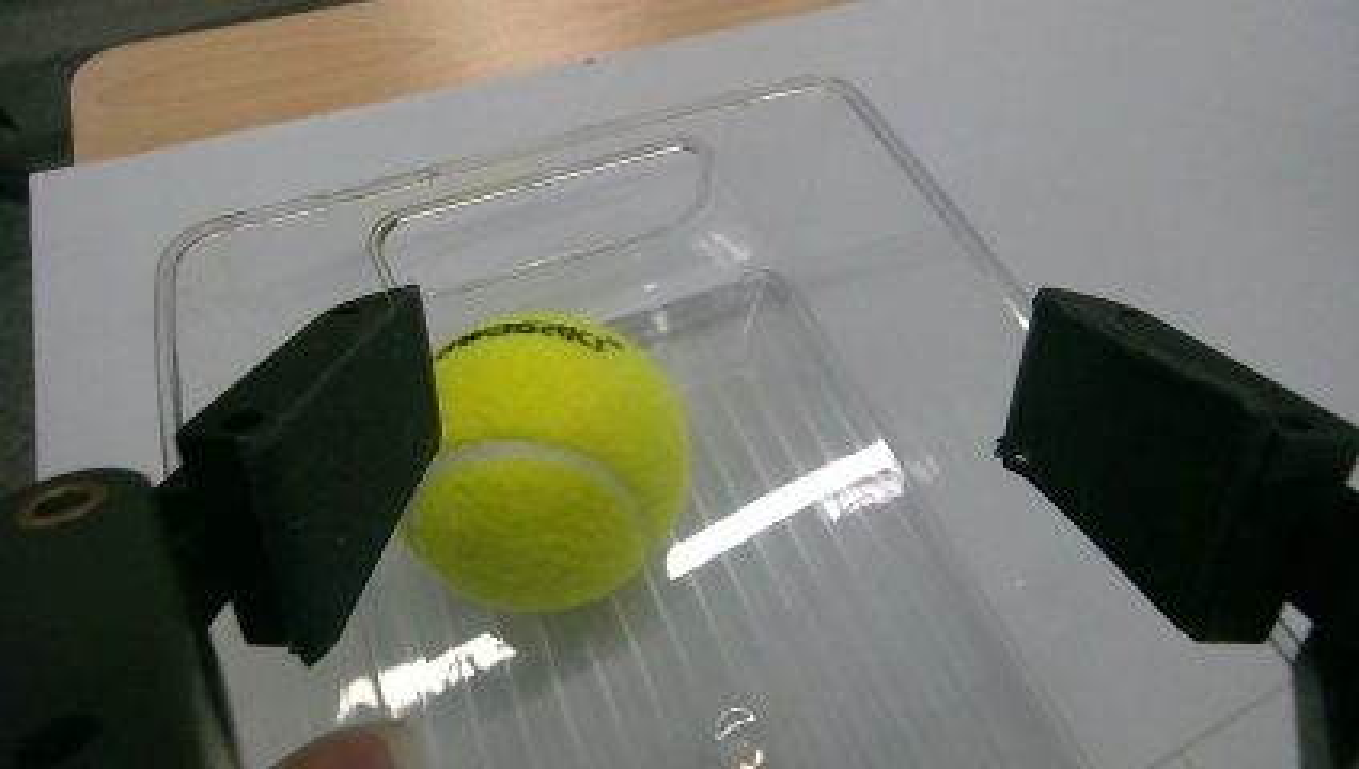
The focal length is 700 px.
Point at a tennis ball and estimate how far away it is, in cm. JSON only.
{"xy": [549, 498], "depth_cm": 12.9}
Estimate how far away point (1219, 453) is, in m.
0.068
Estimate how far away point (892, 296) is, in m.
0.231
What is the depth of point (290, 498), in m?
0.067
